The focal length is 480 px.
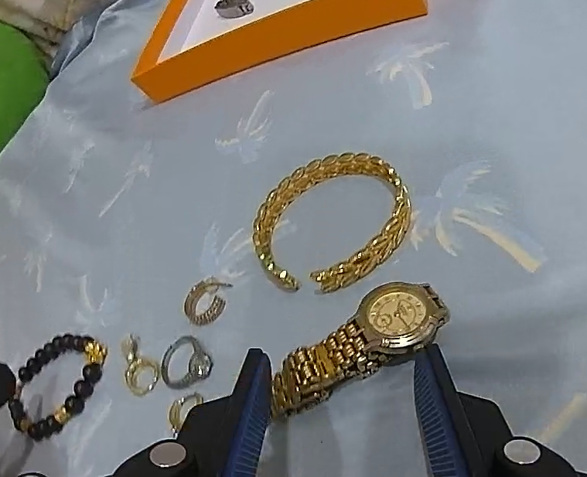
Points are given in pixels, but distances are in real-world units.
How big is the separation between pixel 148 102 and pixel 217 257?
0.20 metres

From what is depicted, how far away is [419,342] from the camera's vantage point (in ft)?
0.40

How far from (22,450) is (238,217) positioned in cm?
15.5

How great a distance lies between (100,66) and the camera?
0.46m

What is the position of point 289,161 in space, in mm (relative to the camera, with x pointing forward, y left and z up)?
(209, 2, 34)

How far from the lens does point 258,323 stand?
0.16 metres

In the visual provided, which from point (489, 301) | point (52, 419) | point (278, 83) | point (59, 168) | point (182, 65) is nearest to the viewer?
point (489, 301)

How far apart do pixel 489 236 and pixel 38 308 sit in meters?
0.24

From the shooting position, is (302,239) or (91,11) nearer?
(302,239)

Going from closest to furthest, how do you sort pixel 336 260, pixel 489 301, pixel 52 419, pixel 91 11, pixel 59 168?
1. pixel 489 301
2. pixel 336 260
3. pixel 52 419
4. pixel 59 168
5. pixel 91 11

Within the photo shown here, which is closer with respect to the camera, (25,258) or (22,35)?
(25,258)

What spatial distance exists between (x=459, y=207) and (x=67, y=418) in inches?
7.13

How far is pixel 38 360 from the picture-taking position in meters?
0.22

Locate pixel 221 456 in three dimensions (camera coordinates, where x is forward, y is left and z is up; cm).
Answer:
(8.1, 1.4, -3.9)

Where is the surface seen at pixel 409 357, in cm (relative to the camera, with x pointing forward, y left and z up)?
(12.8, -3.2, -3.3)

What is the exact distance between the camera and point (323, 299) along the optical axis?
0.16 m

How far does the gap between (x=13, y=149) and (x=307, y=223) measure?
0.45 metres

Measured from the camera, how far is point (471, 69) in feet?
0.62

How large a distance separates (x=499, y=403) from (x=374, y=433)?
3.4cm

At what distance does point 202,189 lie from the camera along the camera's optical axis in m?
0.23

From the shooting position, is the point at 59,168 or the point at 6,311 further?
the point at 59,168

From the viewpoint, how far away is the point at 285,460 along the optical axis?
12.8cm

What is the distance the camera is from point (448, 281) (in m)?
0.14
